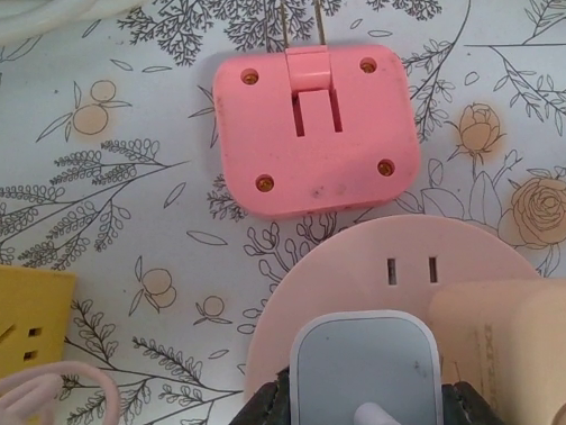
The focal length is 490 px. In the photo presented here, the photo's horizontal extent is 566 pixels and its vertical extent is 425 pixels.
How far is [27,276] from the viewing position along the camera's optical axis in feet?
0.45

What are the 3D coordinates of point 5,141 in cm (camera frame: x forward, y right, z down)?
(17.9, -9.2, -2.4)

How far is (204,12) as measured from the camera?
18.6 cm

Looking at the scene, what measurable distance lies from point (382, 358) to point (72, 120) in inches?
5.58

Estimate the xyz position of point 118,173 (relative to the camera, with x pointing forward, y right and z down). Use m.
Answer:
(0.177, -0.055, -0.013)

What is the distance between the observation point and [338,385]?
0.278 ft

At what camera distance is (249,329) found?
0.547 ft

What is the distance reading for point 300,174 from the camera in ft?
0.52

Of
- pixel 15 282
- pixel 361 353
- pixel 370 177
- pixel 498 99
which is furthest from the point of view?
pixel 498 99

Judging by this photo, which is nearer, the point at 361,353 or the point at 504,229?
the point at 361,353

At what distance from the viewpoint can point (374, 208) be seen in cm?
17.3

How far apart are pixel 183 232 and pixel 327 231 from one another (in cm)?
4.9

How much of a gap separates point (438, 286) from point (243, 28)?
11.7 cm

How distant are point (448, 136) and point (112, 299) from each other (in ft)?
0.43

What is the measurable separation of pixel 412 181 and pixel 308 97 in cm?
4.5

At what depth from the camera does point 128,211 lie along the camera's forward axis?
0.571 ft

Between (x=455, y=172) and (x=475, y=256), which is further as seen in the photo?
(x=455, y=172)

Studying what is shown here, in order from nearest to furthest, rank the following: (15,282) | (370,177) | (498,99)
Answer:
(15,282) → (370,177) → (498,99)

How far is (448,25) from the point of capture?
0.18 m

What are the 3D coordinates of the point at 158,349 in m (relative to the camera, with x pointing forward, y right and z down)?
(0.166, -0.040, 0.045)

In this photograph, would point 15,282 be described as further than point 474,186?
No

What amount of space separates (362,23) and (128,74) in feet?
0.28

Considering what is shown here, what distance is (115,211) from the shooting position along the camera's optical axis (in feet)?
0.57
